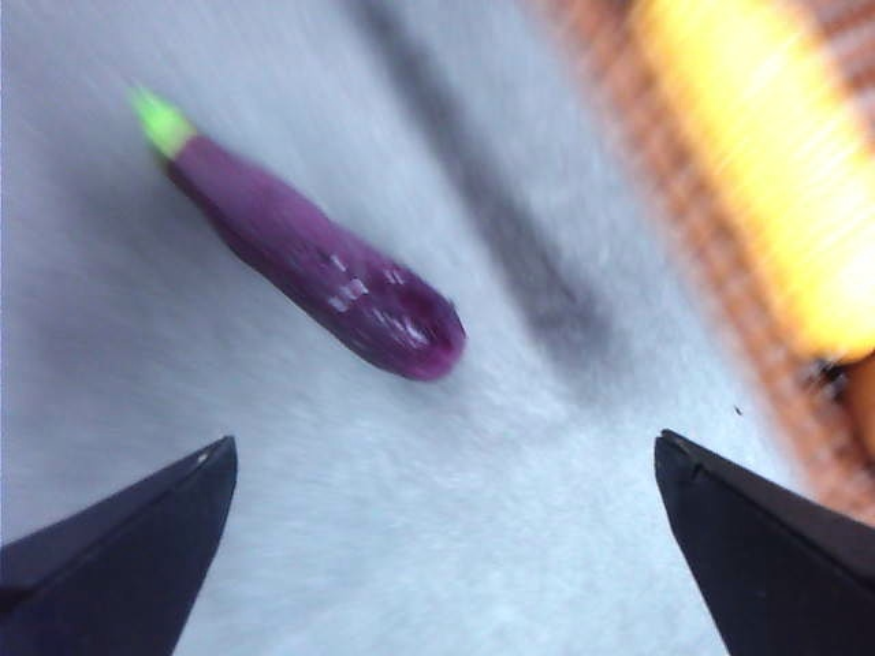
what sideways move puts the gripper in line with the purple vegetable at pixel [369, 299]?
Left by 3.1 cm

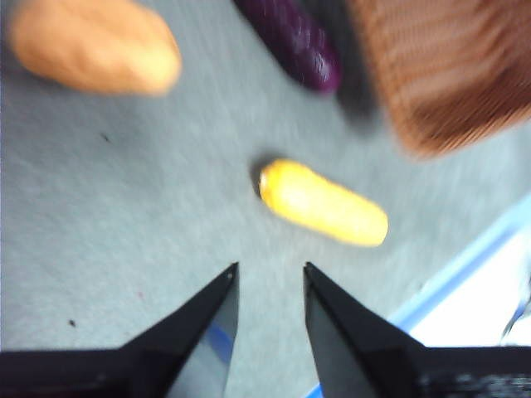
what sideways move puts the gripper in line with the brown oval potato at pixel [98, 46]?
Left by 9.6 cm

